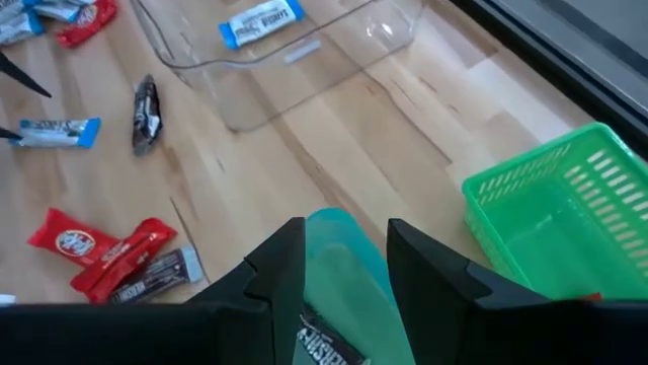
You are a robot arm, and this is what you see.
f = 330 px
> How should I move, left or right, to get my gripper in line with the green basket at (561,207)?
Right
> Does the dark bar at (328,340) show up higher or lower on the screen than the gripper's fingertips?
Lower
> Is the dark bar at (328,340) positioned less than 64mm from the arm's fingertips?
Nope
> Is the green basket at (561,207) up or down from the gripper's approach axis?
Down
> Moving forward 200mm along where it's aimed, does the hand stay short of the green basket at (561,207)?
Nope
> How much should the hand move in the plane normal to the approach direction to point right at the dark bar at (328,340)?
Left 7mm, down 133mm
